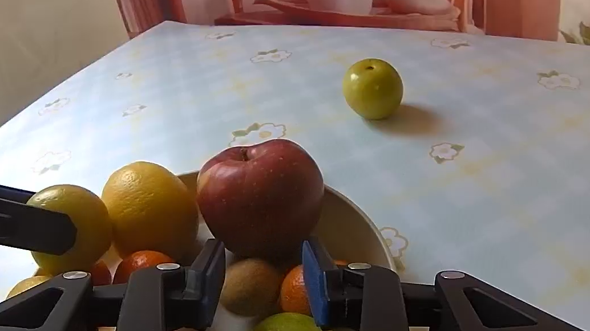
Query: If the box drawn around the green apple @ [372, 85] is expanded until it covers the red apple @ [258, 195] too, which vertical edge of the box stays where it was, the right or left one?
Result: Right
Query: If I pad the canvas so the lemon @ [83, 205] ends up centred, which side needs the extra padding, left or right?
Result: Left
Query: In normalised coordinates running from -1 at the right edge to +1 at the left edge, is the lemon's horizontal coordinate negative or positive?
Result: Positive
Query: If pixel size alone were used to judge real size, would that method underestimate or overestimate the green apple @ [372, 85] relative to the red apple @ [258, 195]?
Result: Underestimate
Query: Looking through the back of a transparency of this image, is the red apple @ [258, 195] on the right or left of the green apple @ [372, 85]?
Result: Right
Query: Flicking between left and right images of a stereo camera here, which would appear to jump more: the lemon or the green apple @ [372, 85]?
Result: The lemon
